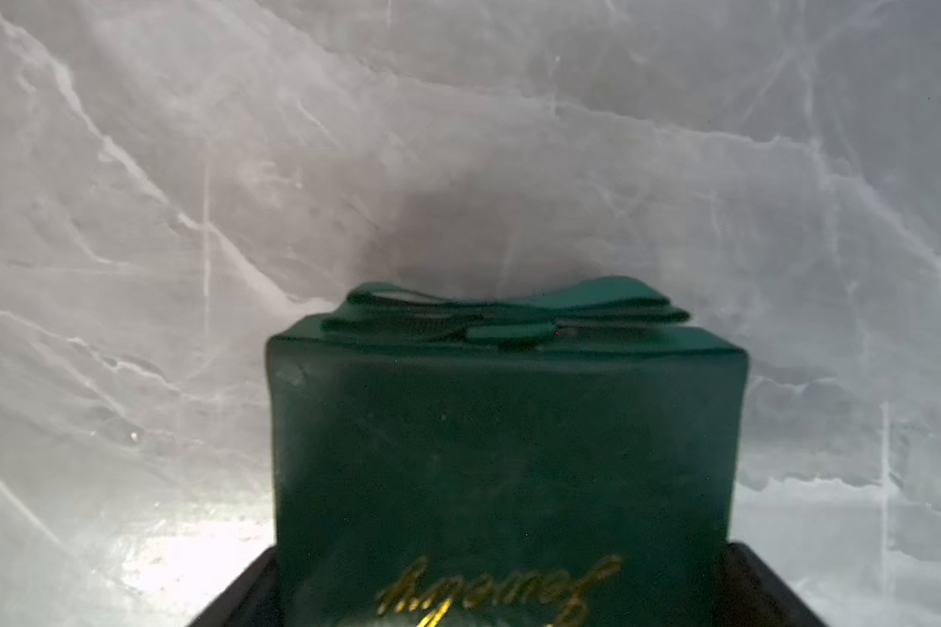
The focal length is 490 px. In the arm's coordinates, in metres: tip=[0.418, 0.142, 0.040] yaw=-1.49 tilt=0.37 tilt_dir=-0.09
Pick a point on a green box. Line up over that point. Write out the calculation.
Green box: pixel (501, 441)
Spot straight below the gripper: (508, 572)
Error right in the picture: about -0.002 m
Error up in the picture: about 0.028 m
Picture right, in the arm's axes = (cos(yaw), sin(yaw)) = (cos(-1.49), sin(-1.49)) = (0.081, -0.997)
Picture up, in the arm's axes = (-sin(yaw), cos(yaw)) = (0.997, 0.081)
Move = error right * picture right + error up * picture up = -0.002 * (0.081, -0.997) + 0.028 * (0.997, 0.081) = (0.028, 0.004) m
Goal = tip + move = (0.418, 0.142) + (0.028, 0.004) = (0.446, 0.146) m
Length of the move = sqrt(0.028^2 + 0.004^2) = 0.028 m
Lined up already (within 0.02 m)? 0.028 >= 0.02, so no
